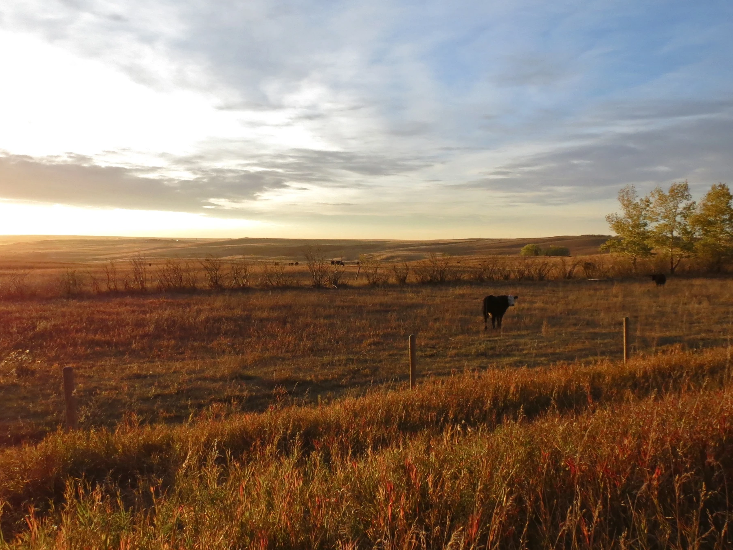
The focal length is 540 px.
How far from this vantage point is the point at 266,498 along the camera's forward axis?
3999 millimetres

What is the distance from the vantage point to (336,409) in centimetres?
812

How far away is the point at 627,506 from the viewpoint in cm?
397

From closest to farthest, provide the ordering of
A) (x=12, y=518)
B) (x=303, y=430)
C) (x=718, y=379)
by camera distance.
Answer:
(x=12, y=518) → (x=303, y=430) → (x=718, y=379)

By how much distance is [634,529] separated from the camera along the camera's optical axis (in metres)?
3.79

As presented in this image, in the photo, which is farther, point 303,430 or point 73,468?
point 303,430

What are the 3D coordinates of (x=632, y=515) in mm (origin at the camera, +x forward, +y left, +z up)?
(3764, -1780, -1618)

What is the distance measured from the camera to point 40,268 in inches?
2402

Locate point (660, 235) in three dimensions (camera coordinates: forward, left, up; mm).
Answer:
(42864, -22444, 3006)

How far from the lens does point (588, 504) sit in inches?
157

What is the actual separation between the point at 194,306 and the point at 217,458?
57.3 ft

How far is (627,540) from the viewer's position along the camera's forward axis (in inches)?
144

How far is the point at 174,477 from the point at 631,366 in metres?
8.65

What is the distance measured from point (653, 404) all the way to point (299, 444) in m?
4.25

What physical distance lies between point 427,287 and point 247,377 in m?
20.6

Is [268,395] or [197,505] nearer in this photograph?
[197,505]

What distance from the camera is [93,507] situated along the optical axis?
4351 mm

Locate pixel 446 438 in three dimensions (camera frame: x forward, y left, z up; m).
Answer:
(5.51, -0.79, -1.64)

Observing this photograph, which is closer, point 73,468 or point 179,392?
point 73,468

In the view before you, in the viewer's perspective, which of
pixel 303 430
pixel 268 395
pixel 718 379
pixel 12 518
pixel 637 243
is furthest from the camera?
pixel 637 243

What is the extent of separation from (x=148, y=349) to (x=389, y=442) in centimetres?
1097

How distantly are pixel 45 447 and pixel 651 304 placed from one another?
2485cm

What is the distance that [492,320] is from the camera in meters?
20.3
